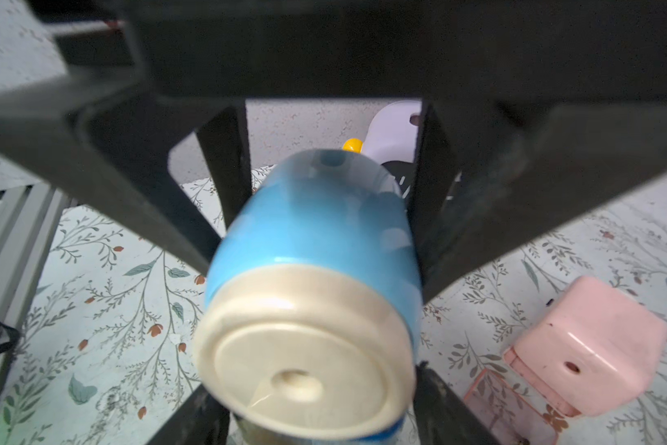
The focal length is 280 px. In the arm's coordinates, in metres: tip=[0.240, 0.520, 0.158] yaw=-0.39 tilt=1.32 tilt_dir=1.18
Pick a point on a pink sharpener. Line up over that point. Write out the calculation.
Pink sharpener: pixel (586, 356)
Going straight down, the gripper lands at: (324, 386)
Error right in the image ≈ 0.158 m
Error up in the image ≈ 0.040 m
Image right, in the arm's axes = (cos(yaw), sin(yaw)) = (cos(-0.39), sin(-0.39)) = (0.925, -0.380)
Image up, in the arm's axes = (-sin(yaw), cos(yaw)) = (0.380, 0.925)
Move = error right · image right + error up · image up = 0.158 · (0.925, -0.380) + 0.040 · (0.380, 0.925) = (0.161, -0.023) m
Target = tip + move = (0.240, 0.520) + (0.161, -0.023) = (0.401, 0.497) m
Length of the move = √(0.161² + (-0.023)²) = 0.163 m
Lined up before the move (within 0.02 m)? 0.163 ≥ 0.02, so no
